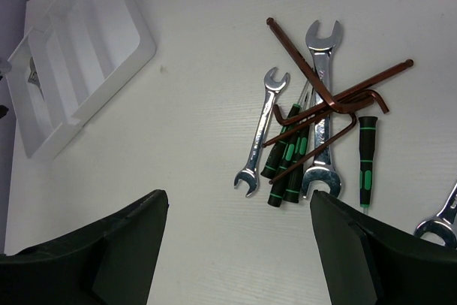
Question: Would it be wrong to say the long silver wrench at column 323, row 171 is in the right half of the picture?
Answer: No.

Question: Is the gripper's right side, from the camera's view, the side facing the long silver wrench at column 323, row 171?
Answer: Yes.

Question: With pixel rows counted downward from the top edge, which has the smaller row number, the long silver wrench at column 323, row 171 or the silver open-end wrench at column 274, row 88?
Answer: The silver open-end wrench.

